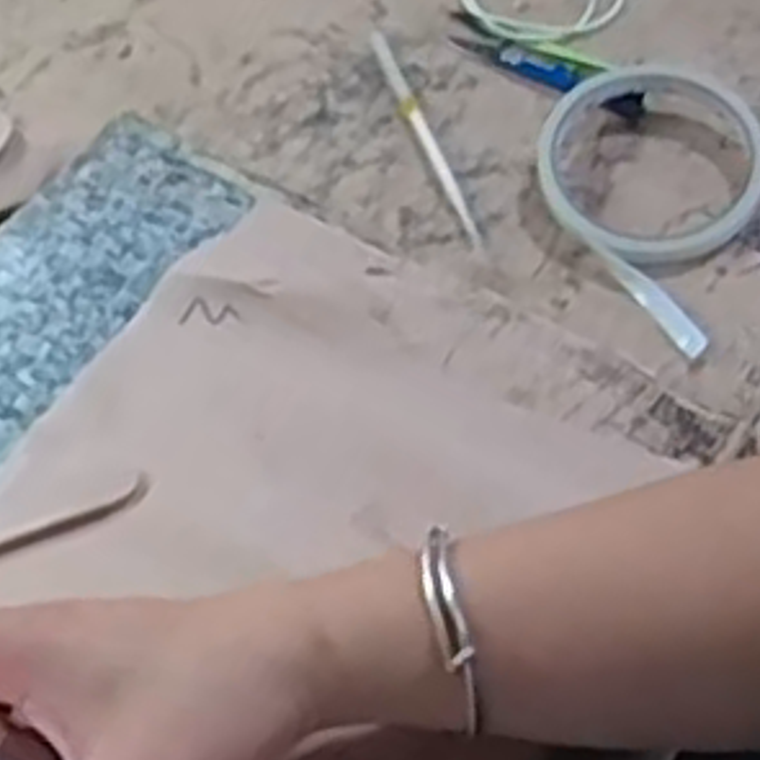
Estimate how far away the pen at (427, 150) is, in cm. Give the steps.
Opposite edges: (372, 30), (478, 251)
True size parallel to the image plane ≈ 10.5 cm
Size in pixels = √((478 − 372)² + (251 − 30)²) = 245 px
Focal length ≈ 1490 px
Depth = focal length × true size / size in pixels = 1490 × 10.5 / 245 = 63.9 cm
